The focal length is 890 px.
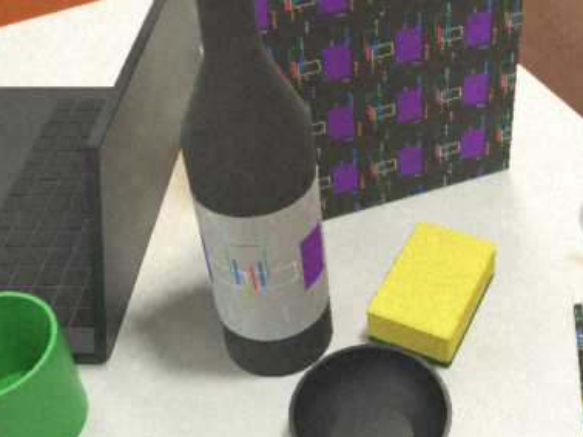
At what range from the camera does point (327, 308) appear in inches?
23.77

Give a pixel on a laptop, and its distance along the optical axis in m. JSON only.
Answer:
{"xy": [34, 199], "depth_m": 0.746}

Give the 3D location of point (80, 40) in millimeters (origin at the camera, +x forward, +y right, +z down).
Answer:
(940, -219, -186)

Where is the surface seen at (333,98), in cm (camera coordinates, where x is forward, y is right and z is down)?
(63.2, 3.0, -8.6)

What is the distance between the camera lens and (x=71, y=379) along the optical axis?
0.58 metres

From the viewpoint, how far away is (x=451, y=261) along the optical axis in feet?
2.04

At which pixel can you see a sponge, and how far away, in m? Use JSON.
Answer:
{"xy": [432, 292], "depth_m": 0.604}

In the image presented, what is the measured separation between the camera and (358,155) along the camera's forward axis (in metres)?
0.68

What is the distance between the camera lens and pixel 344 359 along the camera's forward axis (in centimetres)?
58.0

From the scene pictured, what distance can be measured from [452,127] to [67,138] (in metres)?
0.34

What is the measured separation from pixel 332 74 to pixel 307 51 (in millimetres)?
29

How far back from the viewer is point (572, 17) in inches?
40.44

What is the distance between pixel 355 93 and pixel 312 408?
0.723 ft

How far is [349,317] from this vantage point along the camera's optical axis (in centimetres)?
64.1

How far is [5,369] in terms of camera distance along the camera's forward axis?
628 mm
